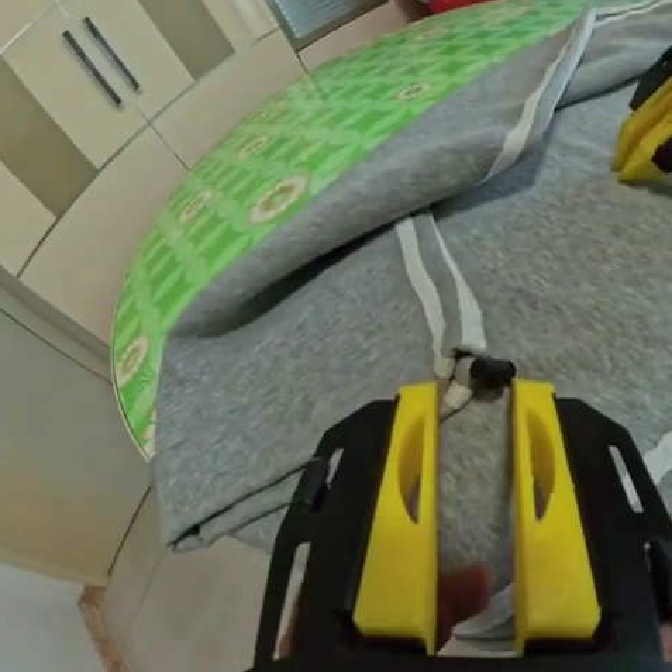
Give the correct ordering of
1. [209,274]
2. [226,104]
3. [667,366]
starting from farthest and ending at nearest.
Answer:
[226,104]
[209,274]
[667,366]

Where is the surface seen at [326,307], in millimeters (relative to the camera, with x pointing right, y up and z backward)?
(-7, 19, -270)

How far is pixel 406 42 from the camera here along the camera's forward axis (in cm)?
72.5

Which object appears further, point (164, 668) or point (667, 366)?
point (164, 668)

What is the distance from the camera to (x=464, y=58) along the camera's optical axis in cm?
50.2

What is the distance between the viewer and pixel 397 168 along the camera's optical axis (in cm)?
27.1

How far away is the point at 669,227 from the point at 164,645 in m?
1.988

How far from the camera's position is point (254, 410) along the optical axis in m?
0.251

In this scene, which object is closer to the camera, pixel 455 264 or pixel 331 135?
pixel 455 264

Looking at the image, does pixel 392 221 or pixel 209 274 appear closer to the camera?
pixel 392 221

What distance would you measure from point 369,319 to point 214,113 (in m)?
1.087

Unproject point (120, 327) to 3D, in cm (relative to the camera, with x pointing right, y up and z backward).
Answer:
(-29.9, 1.9, -52.2)

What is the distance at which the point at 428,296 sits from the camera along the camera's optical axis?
8.85 inches

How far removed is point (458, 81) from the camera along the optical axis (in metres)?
0.445

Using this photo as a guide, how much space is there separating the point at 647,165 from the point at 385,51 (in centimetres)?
75.2

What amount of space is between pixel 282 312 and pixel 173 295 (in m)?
0.232

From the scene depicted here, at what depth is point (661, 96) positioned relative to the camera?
0.166m

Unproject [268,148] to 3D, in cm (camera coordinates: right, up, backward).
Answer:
(-12.3, 30.0, -62.3)

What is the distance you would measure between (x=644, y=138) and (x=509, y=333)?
0.531ft

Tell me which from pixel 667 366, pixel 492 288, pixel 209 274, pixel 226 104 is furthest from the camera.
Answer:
pixel 226 104

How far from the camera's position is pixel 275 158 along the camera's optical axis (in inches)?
22.28

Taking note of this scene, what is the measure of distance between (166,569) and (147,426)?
5.120 feet

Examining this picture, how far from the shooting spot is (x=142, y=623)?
1.426m
